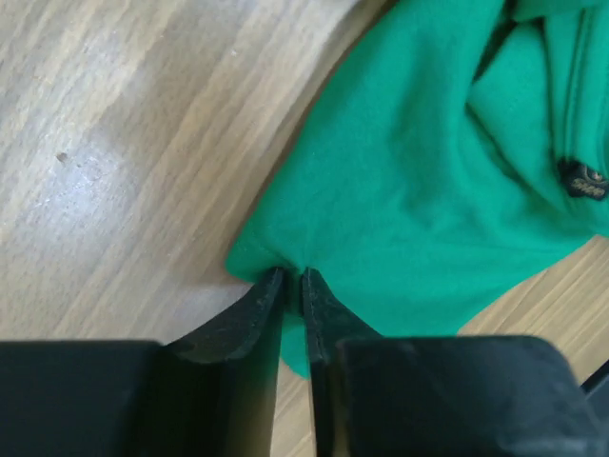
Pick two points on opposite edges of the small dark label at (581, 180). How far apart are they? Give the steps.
Real size ~ 1.5 cm
Edges: (580, 197), (584, 164)
Apparent size = sqrt((584 - 580)**2 + (197 - 164)**2) = 33 px
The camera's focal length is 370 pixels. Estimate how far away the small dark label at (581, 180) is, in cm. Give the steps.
Distance = focal length * real size / apparent size = 370 * 1.5 / 33 = 16.8 cm
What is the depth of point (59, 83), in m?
0.107
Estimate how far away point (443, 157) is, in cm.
14.5
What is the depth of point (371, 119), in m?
0.136
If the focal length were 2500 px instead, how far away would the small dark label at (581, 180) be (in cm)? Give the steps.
Distance = focal length * real size / apparent size = 2500 * 1.5 / 33 = 113.6 cm
